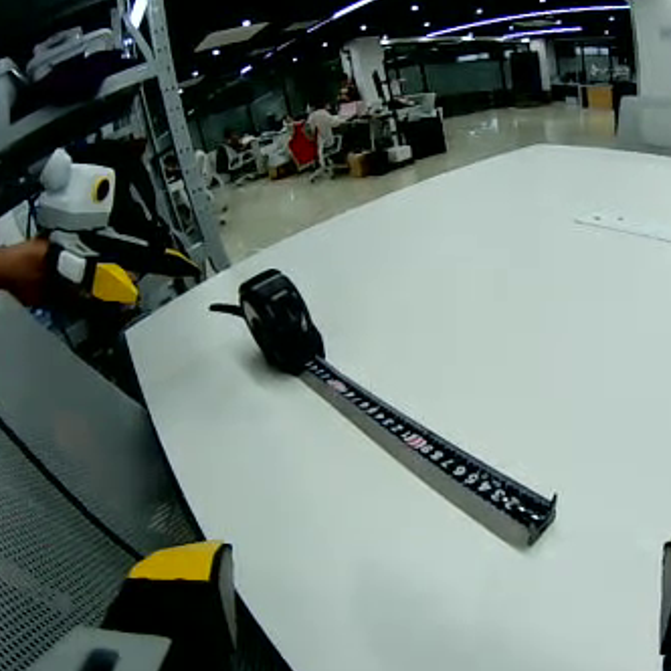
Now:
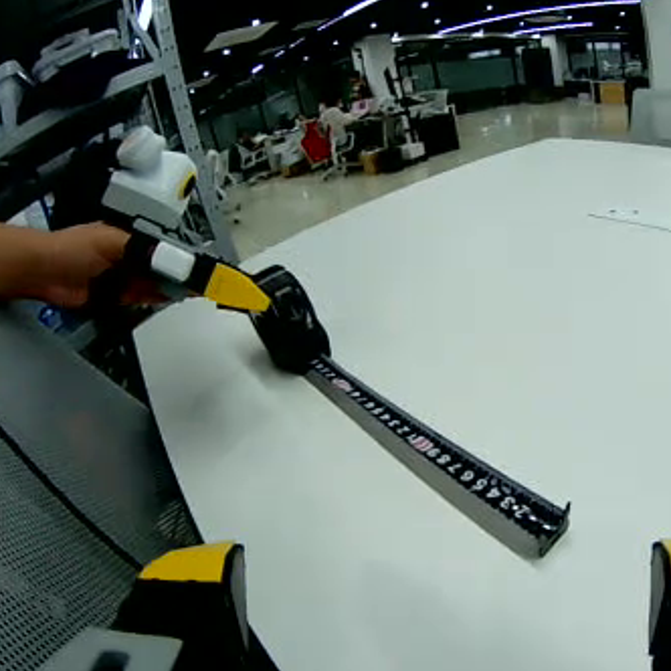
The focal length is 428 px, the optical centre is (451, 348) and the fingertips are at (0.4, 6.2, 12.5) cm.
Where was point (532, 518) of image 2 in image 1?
[521, 509]
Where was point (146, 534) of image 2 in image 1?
[146, 531]
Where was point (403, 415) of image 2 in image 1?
[397, 414]
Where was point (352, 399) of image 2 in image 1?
[347, 399]
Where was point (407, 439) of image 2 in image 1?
[401, 437]
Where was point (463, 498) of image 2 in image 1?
[456, 491]
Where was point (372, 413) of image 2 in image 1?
[367, 412]
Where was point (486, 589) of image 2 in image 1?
[478, 579]
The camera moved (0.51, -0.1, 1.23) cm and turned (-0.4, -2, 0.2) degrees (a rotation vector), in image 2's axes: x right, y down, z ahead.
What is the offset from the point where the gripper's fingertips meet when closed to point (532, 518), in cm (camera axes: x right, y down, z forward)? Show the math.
Match in image 1: (521, 509)
Lens distortion: too large to triangulate
Depth ≈ 20.0 cm
Right of the camera ≈ 4.1 cm
Down from the camera ≈ 8.5 cm
Offset = (right, down, depth) − fingertips = (4.1, 8.5, 20.0) − (0.4, 6.2, 12.5) = (3.7, 2.3, 7.5) cm
Between the fingers? no
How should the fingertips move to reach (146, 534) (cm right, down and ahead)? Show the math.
Match in image 1: (146, 531)
Lens distortion: too large to triangulate
Depth ≈ 20.8 cm
Right of the camera ≈ -20.0 cm
Down from the camera ≈ 12.2 cm
Offset = (right, down, depth) − fingertips = (-20.0, 12.2, 20.8) − (0.4, 6.2, 12.5) = (-20.4, 6.0, 8.3) cm
Between the fingers? no
